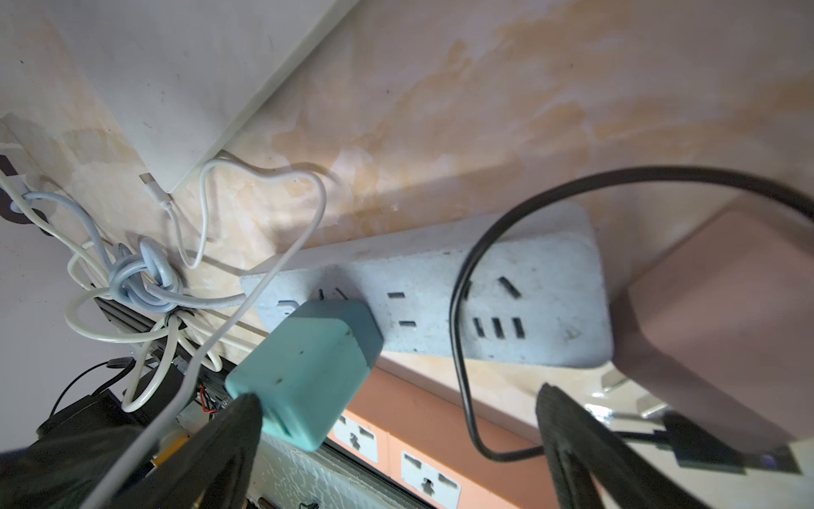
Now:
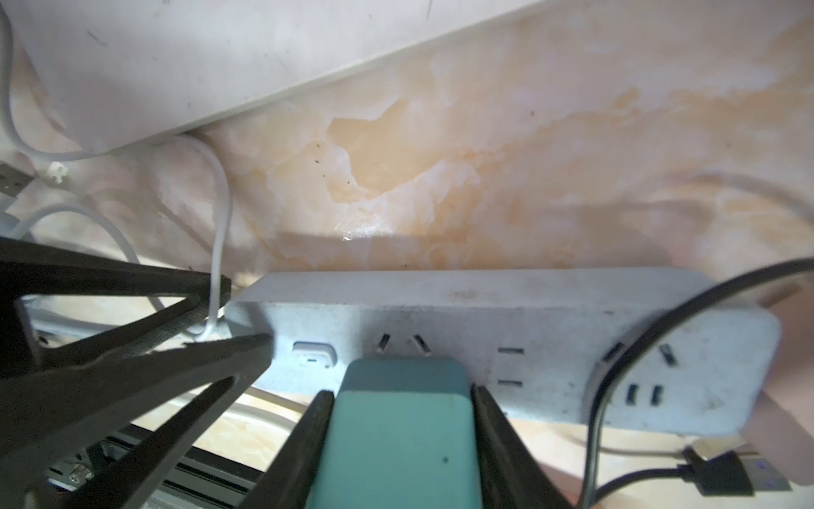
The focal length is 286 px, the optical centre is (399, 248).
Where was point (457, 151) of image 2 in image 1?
[349, 139]
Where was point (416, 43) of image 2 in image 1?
[277, 71]
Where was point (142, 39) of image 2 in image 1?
[163, 118]
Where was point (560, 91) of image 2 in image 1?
[401, 65]
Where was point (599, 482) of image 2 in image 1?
hidden
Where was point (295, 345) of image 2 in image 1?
[278, 303]
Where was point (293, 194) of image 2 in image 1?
[269, 197]
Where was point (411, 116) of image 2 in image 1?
[312, 120]
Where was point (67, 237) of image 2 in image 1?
[183, 247]
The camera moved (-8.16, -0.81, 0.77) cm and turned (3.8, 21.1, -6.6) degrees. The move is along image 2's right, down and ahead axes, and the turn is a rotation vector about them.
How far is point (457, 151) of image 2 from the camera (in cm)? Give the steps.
In image 1: (349, 139)
Lens distortion: small
Without the rotation = (349, 139) rotated by (-3.8, -21.1, 6.6) degrees = (245, 135)
Shift in x = 245 - 457 = -212 px
Pixels from centre = 245 - 399 = -154 px
Depth = (focal length × move right - pixels from centre × move ahead) / shift = (286 × (-8.16) - (-154) × 0.77) / (-212) = (-2333.76 - (-118.58)) / (-212) = -2215.18 / (-212) = 10.4 cm
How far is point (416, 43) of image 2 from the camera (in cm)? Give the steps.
In image 1: (277, 71)
Lens distortion: small, but non-square pixels can throw off triangulation
Estimated depth ≈ 8.3 cm
